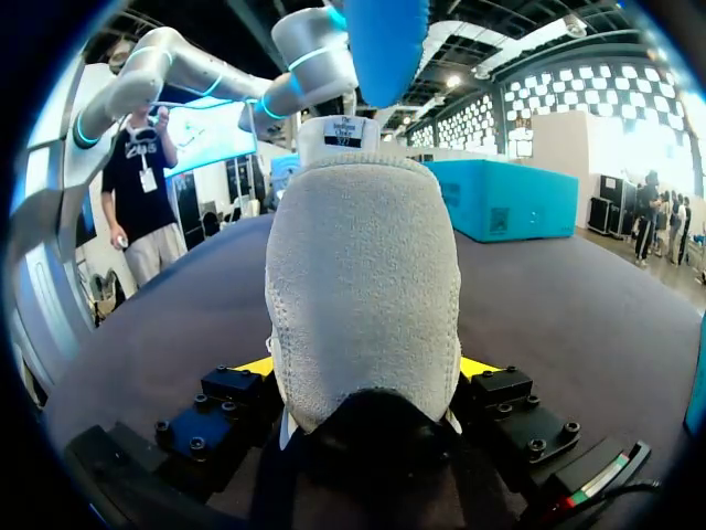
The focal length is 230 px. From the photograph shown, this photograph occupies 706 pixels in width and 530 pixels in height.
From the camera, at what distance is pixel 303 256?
7.4 centimetres

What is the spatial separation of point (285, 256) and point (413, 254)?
0.139 feet

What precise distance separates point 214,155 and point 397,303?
2.053 meters

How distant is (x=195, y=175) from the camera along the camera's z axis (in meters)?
2.322

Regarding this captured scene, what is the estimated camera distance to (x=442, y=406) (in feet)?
0.244

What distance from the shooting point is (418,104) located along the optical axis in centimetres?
586.6

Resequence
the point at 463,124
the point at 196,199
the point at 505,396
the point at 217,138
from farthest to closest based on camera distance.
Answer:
the point at 463,124 > the point at 196,199 > the point at 217,138 > the point at 505,396

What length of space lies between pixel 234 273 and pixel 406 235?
0.324 meters

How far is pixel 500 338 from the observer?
15.7 cm

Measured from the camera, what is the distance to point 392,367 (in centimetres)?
7.0

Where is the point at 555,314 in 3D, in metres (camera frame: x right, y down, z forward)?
(0.181, 0.041, 0.169)

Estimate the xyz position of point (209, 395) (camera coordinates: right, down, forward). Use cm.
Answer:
(-6.5, 5.1, 6.8)

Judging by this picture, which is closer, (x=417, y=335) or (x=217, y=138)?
(x=417, y=335)

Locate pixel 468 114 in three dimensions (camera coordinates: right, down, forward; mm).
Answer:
(3013, -4739, 5364)

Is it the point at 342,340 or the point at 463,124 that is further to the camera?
the point at 463,124

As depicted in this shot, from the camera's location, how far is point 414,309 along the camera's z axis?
0.073 metres

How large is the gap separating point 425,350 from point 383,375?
0.64 inches

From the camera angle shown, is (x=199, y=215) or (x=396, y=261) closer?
(x=396, y=261)

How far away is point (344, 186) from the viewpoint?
0.242 ft

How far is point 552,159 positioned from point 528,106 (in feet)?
5.038

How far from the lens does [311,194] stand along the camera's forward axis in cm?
7.4

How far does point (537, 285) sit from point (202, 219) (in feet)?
11.080

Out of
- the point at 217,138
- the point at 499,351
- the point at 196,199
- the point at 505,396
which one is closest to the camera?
the point at 505,396
